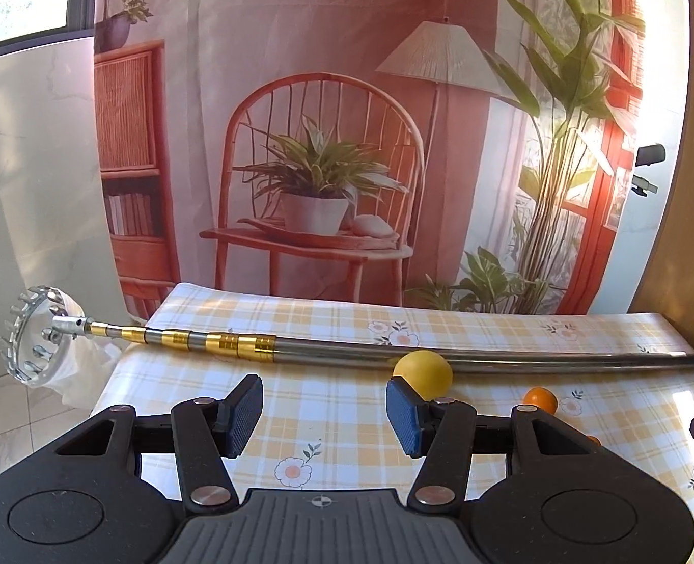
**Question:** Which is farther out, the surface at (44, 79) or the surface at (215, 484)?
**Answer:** The surface at (44, 79), by depth.

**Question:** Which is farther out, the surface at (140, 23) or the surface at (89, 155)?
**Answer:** The surface at (89, 155), by depth.

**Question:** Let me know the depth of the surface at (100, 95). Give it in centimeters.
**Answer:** Roughly 64.8 centimetres from the viewpoint.

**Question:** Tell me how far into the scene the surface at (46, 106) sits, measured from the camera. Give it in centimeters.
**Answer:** The depth is 71.4 centimetres.

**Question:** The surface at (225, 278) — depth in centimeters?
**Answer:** The surface at (225, 278) sits about 86.8 centimetres away.

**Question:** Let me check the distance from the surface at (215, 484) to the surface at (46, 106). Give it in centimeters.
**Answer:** I get 114.7 centimetres.

